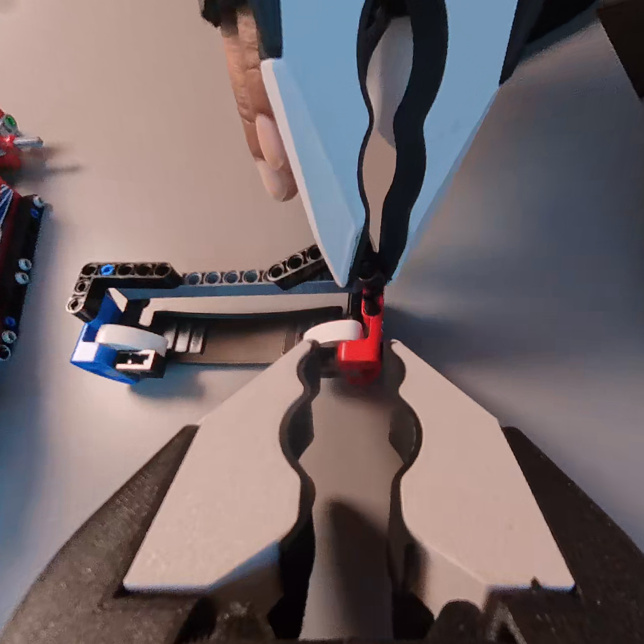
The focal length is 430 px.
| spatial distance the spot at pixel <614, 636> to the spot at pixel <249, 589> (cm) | 5.2 |
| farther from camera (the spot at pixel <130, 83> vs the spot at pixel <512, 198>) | spot at pixel <130, 83> |
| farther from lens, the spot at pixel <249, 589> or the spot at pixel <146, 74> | spot at pixel <146, 74> |
